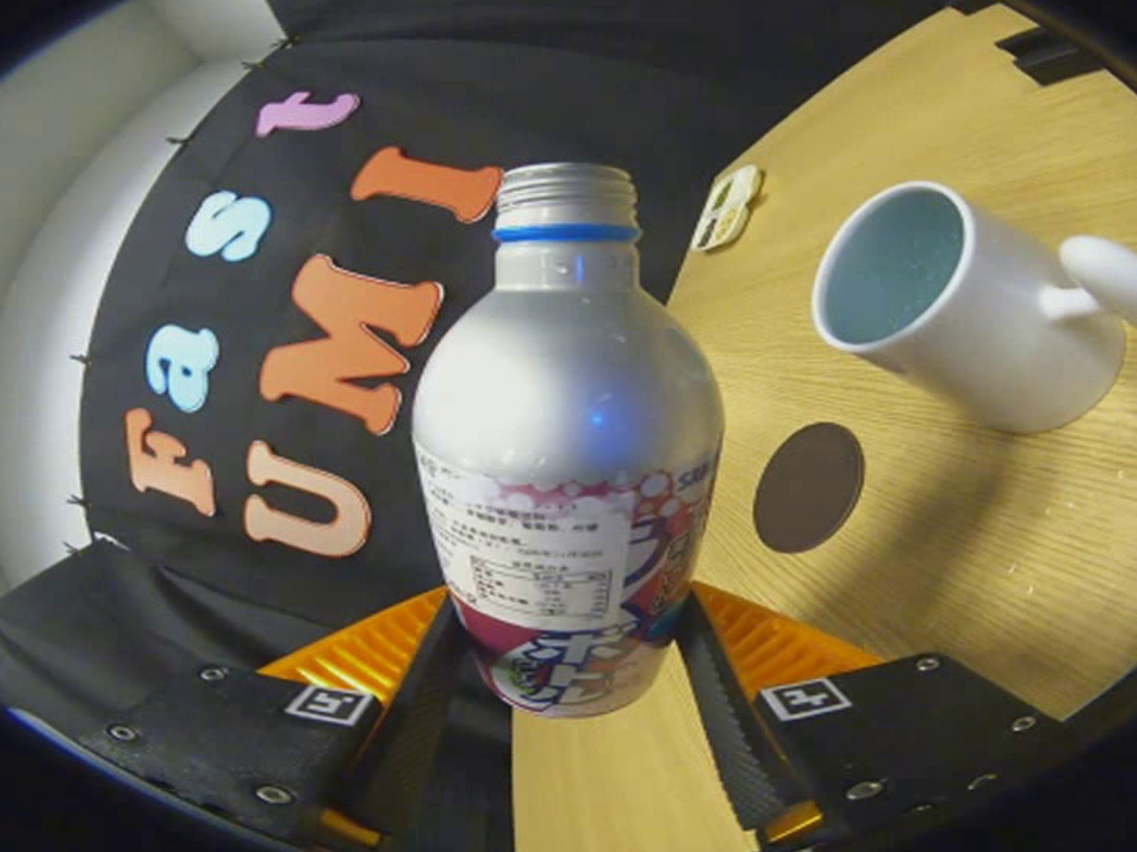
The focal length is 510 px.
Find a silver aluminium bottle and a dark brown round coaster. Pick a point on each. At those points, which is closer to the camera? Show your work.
Silver aluminium bottle: pixel (566, 424), depth ~ 8.2 cm
Dark brown round coaster: pixel (807, 486), depth ~ 21.5 cm
Comparison: 8.2 < 21.5
Answer: silver aluminium bottle
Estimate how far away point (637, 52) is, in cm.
60.3
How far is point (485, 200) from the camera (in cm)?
66.9
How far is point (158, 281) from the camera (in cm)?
64.7
